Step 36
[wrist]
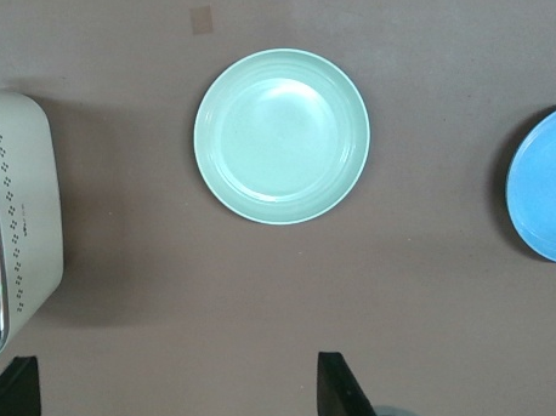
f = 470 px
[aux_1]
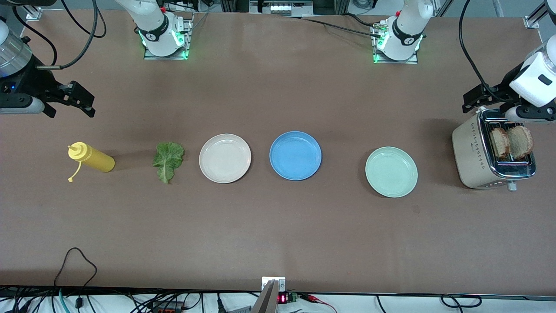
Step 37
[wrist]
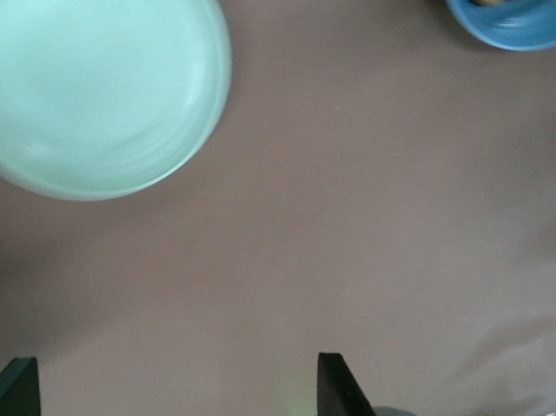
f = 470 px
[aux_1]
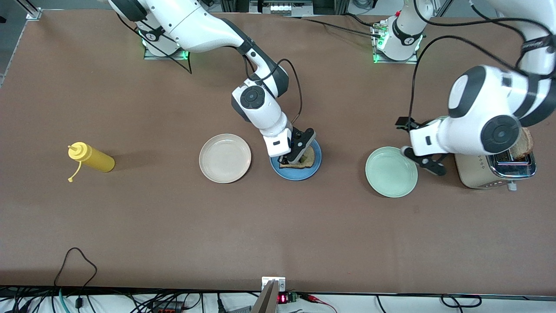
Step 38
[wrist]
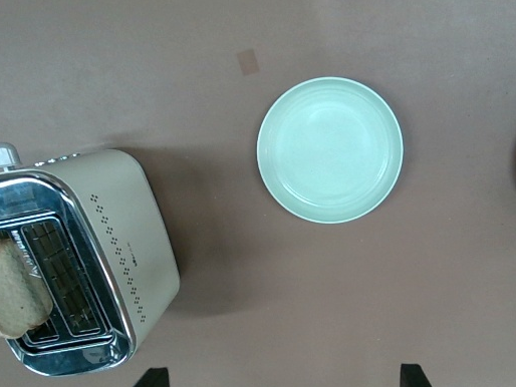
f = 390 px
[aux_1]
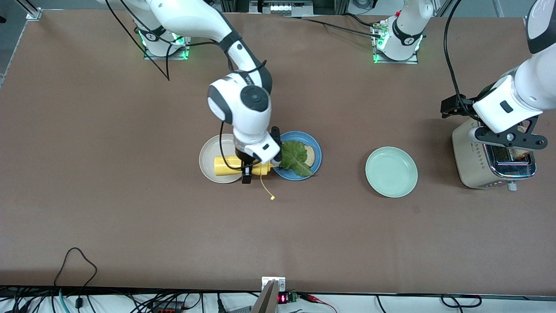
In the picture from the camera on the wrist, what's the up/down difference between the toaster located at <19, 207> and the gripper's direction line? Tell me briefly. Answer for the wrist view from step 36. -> 19 millimetres up in the tool frame.
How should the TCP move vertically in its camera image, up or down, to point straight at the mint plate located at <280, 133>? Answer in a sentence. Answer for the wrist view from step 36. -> Go up to aim at the mint plate located at <280, 133>.
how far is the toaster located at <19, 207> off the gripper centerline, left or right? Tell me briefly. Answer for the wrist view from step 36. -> Looks like 170 millimetres left.
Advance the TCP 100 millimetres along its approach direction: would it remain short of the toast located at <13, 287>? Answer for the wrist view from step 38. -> Yep
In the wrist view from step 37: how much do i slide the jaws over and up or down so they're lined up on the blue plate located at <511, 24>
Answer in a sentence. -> That's 261 millimetres right and 178 millimetres up.
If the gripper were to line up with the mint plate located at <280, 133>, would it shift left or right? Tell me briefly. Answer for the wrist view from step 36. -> Right, judging by the image.
